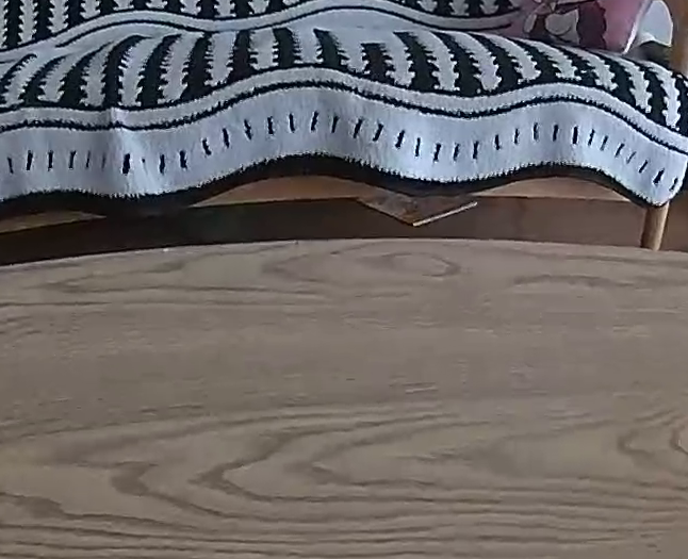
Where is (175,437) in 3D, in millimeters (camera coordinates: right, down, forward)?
(-75, 68, 277)

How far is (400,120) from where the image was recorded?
0.912 metres

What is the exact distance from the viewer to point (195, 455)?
267mm

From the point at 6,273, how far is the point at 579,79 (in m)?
0.858

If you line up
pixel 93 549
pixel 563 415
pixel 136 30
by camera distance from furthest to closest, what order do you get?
pixel 136 30 > pixel 563 415 > pixel 93 549

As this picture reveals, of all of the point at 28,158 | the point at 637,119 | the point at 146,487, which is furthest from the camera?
the point at 637,119

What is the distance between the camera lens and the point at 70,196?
0.882 m

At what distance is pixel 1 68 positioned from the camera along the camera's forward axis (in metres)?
0.950

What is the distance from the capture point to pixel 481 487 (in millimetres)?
254

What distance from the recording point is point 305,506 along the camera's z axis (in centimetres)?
24.4

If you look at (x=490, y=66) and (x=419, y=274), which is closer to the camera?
(x=419, y=274)

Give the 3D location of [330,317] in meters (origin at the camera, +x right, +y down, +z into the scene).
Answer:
(-0.007, 0.021, 0.362)

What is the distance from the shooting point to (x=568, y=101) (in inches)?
37.22

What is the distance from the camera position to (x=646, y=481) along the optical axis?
0.836ft

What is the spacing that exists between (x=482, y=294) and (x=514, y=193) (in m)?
0.662

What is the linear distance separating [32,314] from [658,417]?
357 mm

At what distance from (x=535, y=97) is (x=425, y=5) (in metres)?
0.523

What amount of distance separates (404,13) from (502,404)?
1214mm

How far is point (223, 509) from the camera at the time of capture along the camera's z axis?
0.241 m

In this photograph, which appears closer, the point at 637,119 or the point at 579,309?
the point at 579,309

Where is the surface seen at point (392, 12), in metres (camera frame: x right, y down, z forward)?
(0.100, -0.581, 1.327)

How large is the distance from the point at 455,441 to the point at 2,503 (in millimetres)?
199

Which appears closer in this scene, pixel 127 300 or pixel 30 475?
pixel 30 475
